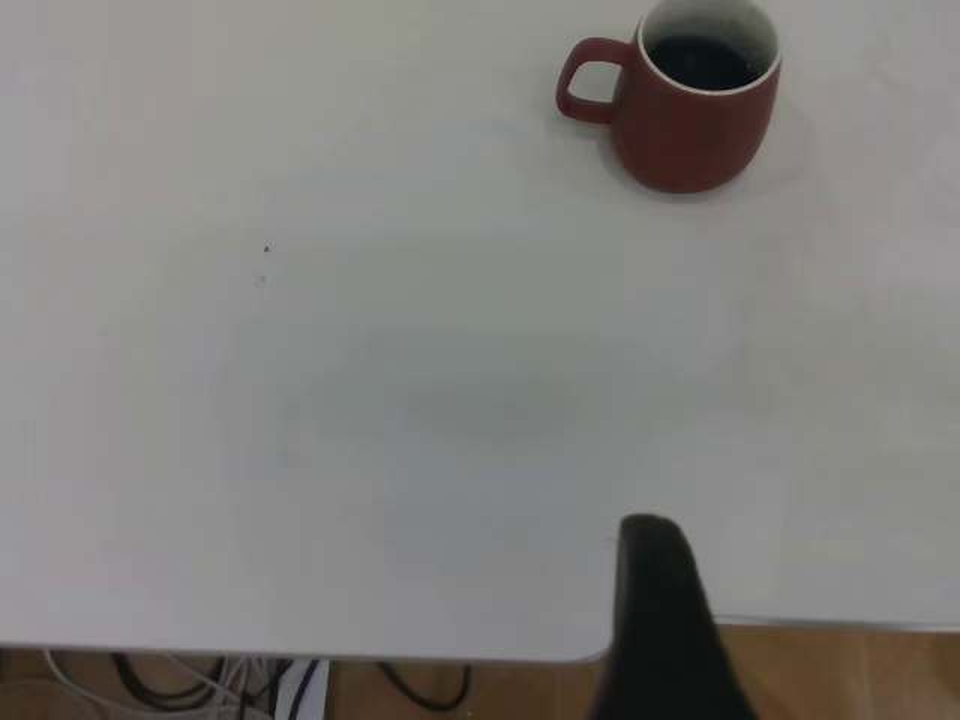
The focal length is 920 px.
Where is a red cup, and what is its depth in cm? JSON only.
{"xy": [692, 99], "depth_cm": 49.4}
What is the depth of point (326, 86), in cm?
61.3
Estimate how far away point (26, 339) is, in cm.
53.3
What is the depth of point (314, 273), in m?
0.549
